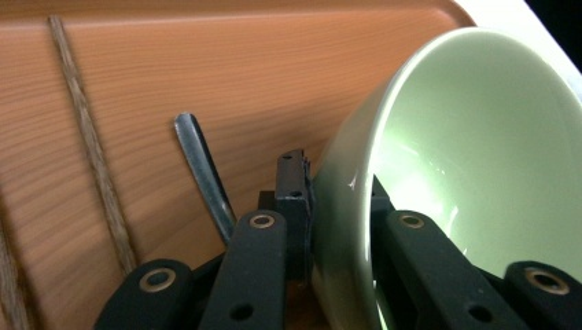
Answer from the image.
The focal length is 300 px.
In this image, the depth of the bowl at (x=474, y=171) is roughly 16 centimetres.
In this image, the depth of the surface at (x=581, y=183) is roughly 13 centimetres.
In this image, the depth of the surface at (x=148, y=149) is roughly 12 centimetres.
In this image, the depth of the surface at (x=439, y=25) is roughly 27 centimetres.
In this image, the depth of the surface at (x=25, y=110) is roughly 11 centimetres.
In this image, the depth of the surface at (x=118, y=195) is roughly 11 centimetres.
